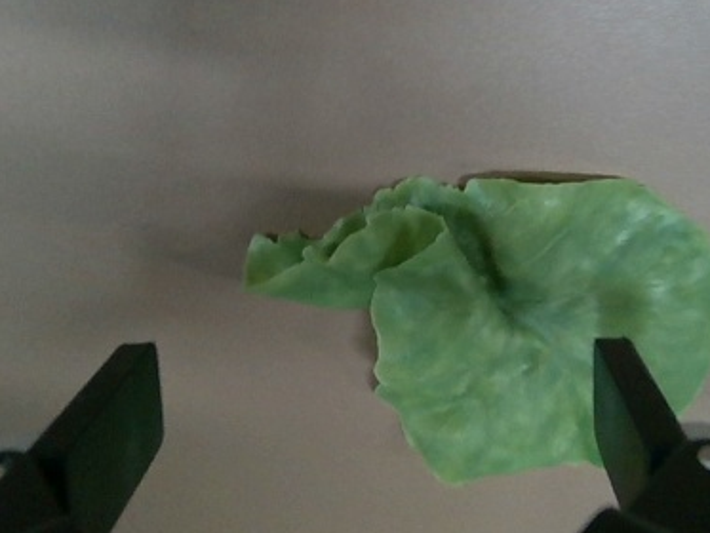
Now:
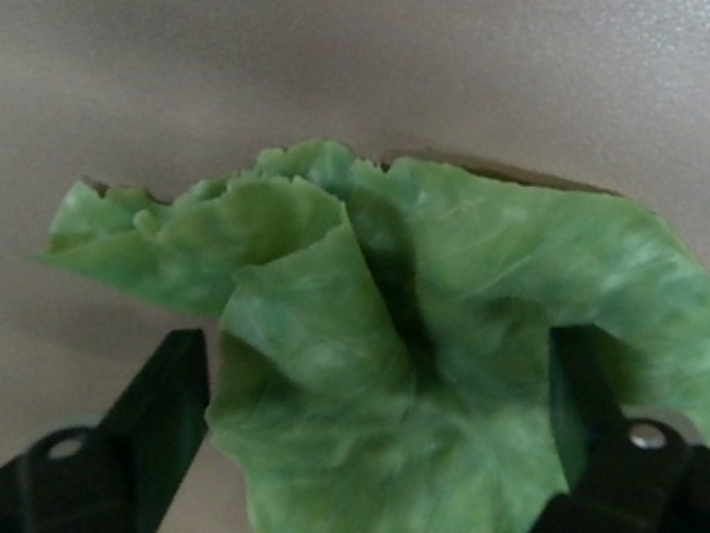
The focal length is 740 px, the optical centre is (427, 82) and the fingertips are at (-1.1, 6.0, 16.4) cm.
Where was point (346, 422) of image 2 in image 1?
[465, 360]
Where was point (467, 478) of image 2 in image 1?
[552, 384]
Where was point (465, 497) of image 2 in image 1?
[552, 397]
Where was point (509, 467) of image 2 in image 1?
[577, 372]
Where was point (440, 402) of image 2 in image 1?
[526, 334]
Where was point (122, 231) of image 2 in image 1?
[296, 262]
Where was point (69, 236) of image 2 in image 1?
[257, 272]
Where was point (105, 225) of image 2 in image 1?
[282, 261]
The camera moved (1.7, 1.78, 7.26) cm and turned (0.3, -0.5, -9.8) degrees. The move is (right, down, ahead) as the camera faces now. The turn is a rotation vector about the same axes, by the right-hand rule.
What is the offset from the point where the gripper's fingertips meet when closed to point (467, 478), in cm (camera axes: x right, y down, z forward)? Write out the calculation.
Same point in image 1: (552, 384)
Lens distortion: small
Without the rotation = (552, 384) rotated by (-0.3, 0.5, 9.8) degrees = (505, 406)
Parallax in y = 406 - 478 = -72 px
Pixels from centre = 406 - 82 = 324 px
Depth = (focal length * move down - pixels from centre * move ahead) / parallax = (740 * 1.78 - 324 * 7.26) / (-72) = (1317.2 - 2352.24) / (-72) = -1035.04 / (-72) = 14.4 cm
Right of the camera = (x - centre x) * depth / focal length = (467 - 427) * 14.4 / 740 = 0.8 cm
Down from the camera = (y - centre y) * depth / focal length = (478 - 82) * 14.4 / 740 = 7.7 cm
From the fingertips = (right, down, depth) - fingertips = (0.8, 7.7, 14.4) - (-1.1, 6.0, 16.4) = (1.9, 1.7, -2.0) cm
Is that point where the fingertips would close? maybe
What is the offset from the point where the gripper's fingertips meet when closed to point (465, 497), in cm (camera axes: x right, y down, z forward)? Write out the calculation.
Same point in image 1: (552, 397)
Lens distortion: small
Without the rotation = (552, 397) rotated by (-0.3, 0.5, 9.8) degrees = (503, 419)
Parallax in y = 419 - 497 = -78 px
Pixels from centre = 419 - 82 = 337 px
Depth = (focal length * move down - pixels from centre * move ahead) / parallax = (740 * 1.78 - 337 * 7.26) / (-78) = (1317.2 - 2446.62) / (-78) = -1129.42 / (-78) = 14.5 cm
Right of the camera = (x - centre x) * depth / focal length = (465 - 427) * 14.5 / 740 = 0.7 cm
Down from the camera = (y - centre y) * depth / focal length = (497 - 82) * 14.5 / 740 = 8.1 cm
From the fingertips = (right, down, depth) - fingertips = (0.7, 8.1, 14.5) - (-1.1, 6.0, 16.4) = (1.8, 2.1, -1.9) cm
Is that point where the fingertips would close? no
